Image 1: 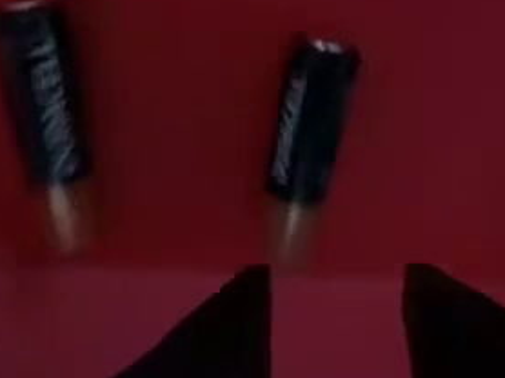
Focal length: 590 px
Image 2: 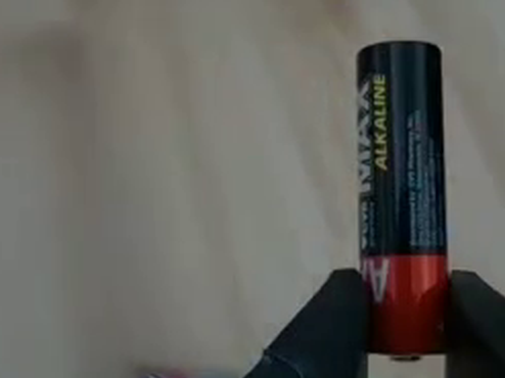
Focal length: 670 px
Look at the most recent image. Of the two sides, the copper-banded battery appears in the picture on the right.
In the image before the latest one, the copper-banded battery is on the left.
